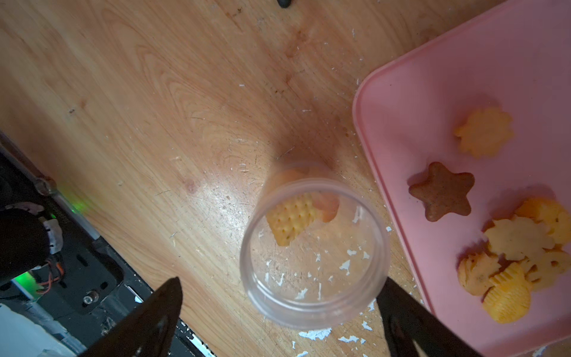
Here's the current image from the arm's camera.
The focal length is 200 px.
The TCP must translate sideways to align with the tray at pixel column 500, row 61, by 19.3 cm to the right.
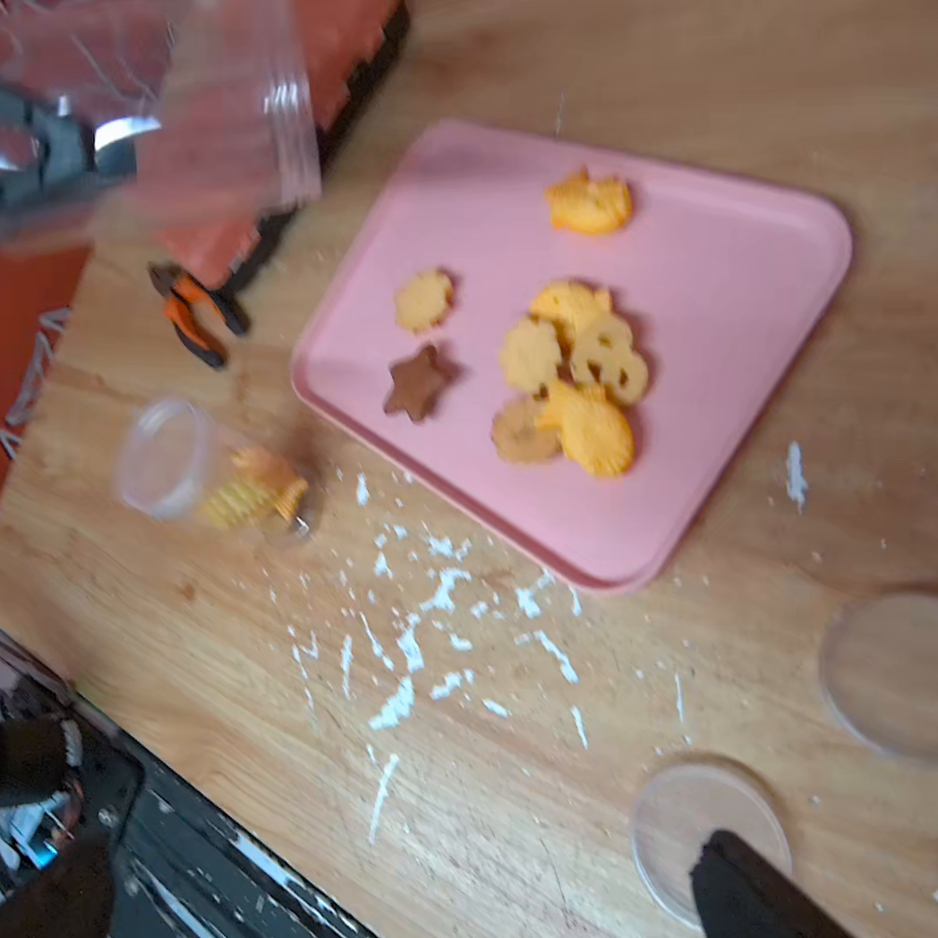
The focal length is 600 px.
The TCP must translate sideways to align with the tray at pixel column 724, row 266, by 17.2 cm to the right.
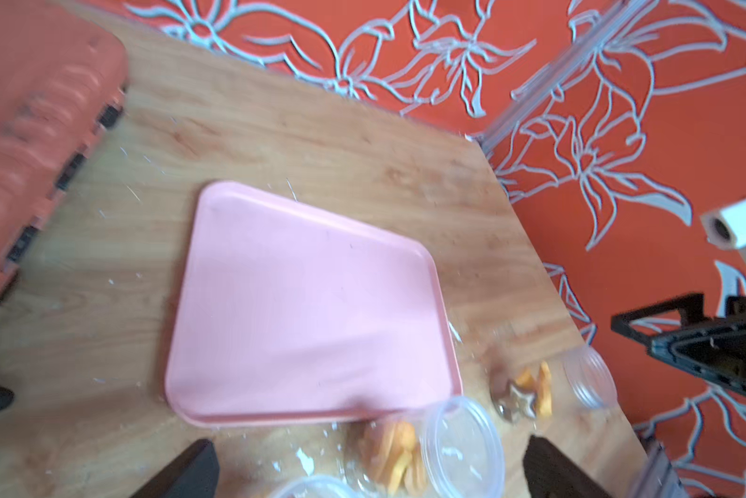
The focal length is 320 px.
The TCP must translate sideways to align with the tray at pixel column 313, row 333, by 5.4 cm to the left.
